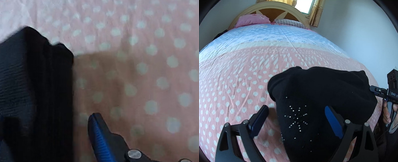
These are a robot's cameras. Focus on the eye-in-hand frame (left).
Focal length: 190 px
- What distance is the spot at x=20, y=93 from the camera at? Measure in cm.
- 11.3 centimetres
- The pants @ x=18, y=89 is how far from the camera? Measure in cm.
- 11.4 centimetres
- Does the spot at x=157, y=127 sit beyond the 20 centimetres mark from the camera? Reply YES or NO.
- NO
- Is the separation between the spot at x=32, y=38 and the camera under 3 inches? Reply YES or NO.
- NO
